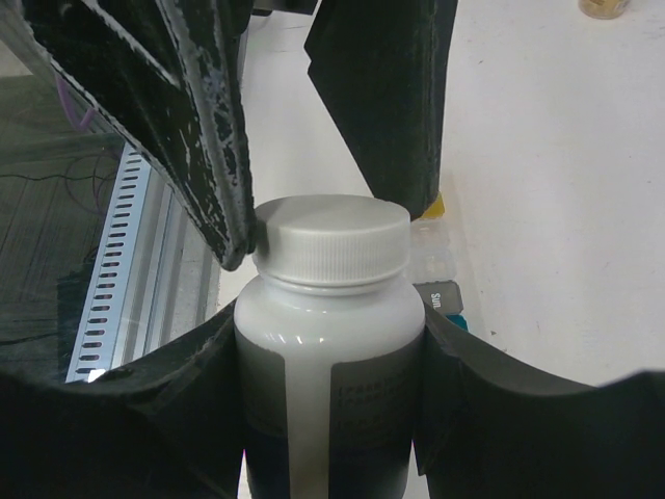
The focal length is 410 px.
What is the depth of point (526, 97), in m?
0.421
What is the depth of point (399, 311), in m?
0.099
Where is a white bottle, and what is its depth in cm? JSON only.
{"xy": [330, 316], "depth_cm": 9.1}
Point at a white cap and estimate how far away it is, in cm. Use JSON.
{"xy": [334, 239], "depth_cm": 8.8}
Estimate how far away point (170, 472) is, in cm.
6.9
